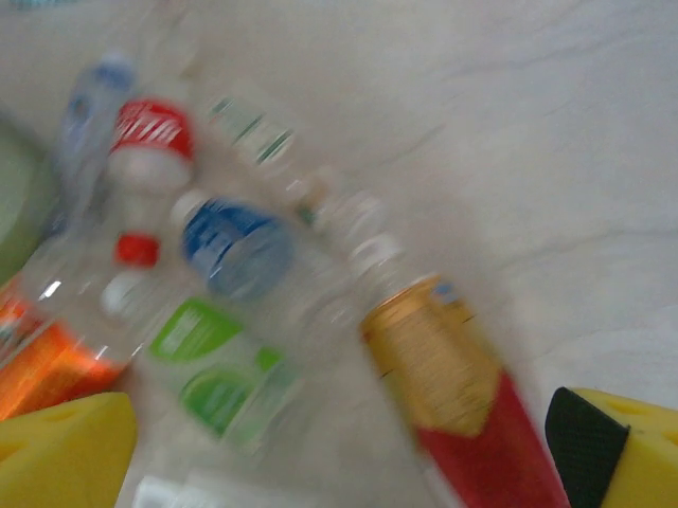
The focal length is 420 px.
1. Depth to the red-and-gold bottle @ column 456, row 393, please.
Estimated at 20.0 cm.
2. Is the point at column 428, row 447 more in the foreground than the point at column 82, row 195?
Yes
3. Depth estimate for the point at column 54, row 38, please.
About 47.8 cm.
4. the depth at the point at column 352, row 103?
The depth is 36.2 cm.
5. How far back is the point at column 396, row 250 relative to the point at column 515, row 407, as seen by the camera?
6.4 cm more distance.
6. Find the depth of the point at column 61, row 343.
25.2 cm.
